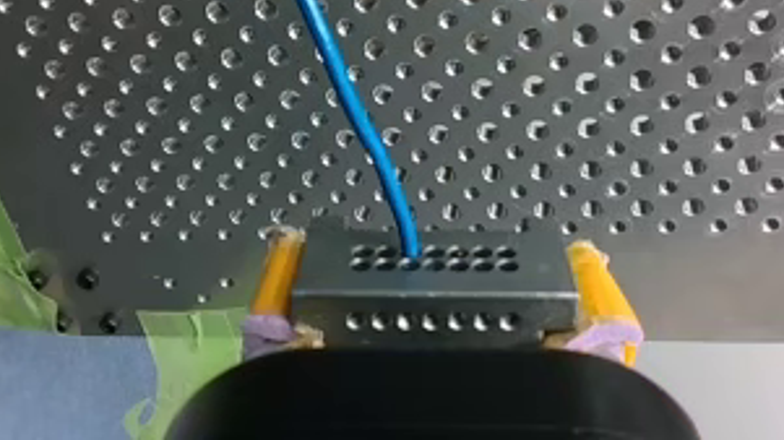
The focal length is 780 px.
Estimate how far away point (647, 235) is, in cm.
33.5
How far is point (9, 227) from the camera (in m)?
0.391
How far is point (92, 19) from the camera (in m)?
0.317
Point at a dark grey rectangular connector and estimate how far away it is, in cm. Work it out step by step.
Pixel: (485, 292)
Edge pixels: (298, 281), (574, 288)
Size in the image = sqrt((574 - 298)**2 + (288 - 281)**2) = 276 px
Physical size ~ 3.9 cm
Distance = focal length * physical size / size in the image = 780 * 3.9 / 276 = 11.0 cm
